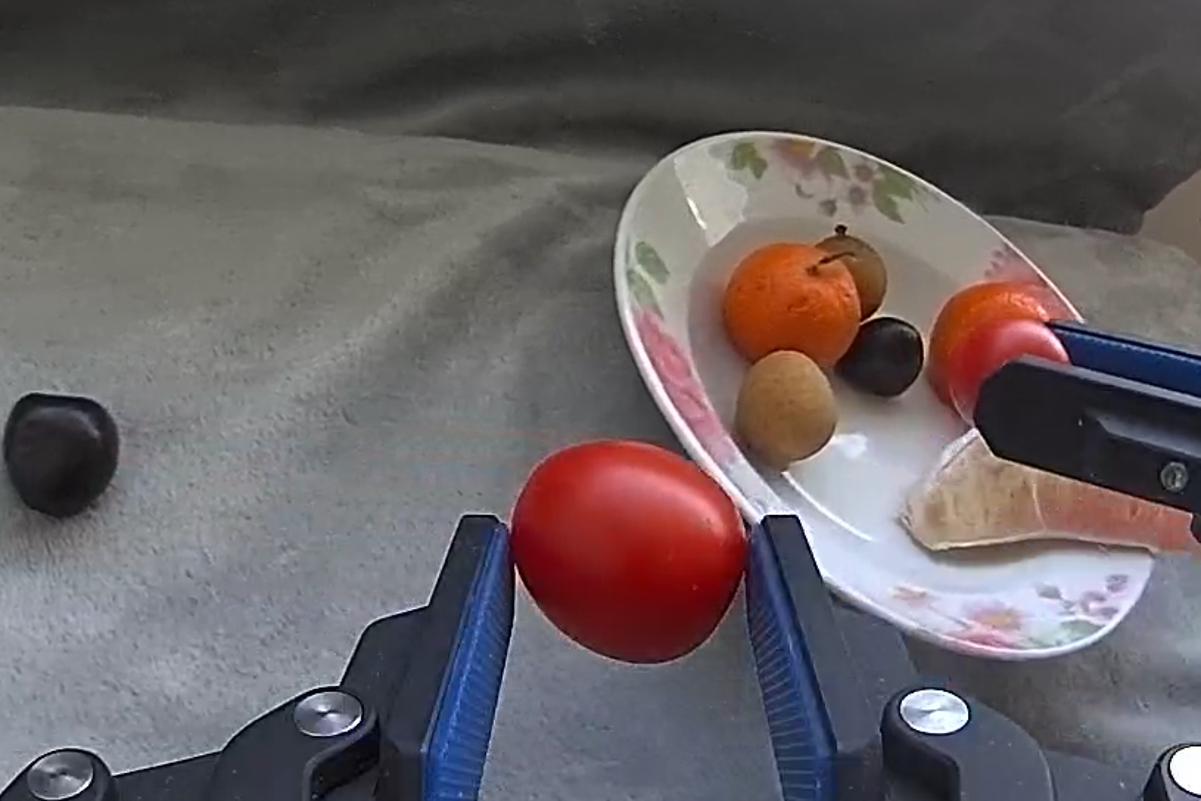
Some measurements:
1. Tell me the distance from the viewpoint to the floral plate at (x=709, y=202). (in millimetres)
about 261 mm
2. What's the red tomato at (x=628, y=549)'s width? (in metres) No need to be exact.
about 0.03 m
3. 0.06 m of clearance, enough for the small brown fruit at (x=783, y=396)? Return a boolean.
true
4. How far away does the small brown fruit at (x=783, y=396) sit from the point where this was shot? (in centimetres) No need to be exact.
about 22 cm
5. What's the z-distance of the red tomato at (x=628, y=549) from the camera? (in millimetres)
about 111 mm
